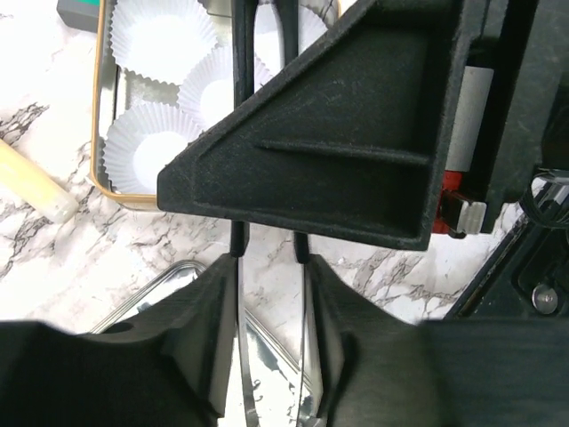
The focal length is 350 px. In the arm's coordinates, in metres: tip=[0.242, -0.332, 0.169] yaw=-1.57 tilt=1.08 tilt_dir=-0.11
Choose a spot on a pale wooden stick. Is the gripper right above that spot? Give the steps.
Pale wooden stick: at (31, 182)
Going straight down, the gripper lands at: (241, 273)
Error right in the picture: about -0.160 m
Error up in the picture: about 0.065 m
Picture right, in the arm's axes = (cos(yaw), sin(yaw)) = (cos(-1.57), sin(-1.57)) = (0.001, -1.000)
Picture up, in the arm's axes = (-sin(yaw), cos(yaw)) = (1.000, 0.001)
Move = error right * picture right + error up * picture up = -0.160 * (0.001, -1.000) + 0.065 * (1.000, 0.001) = (0.065, 0.160) m
New position = tip + move = (0.242, -0.332) + (0.065, 0.160) = (0.307, -0.172) m
Distance to move = sqrt(0.065^2 + 0.160^2) = 0.173 m
Lined up (within 0.02 m)? 0.173 >= 0.02, so no
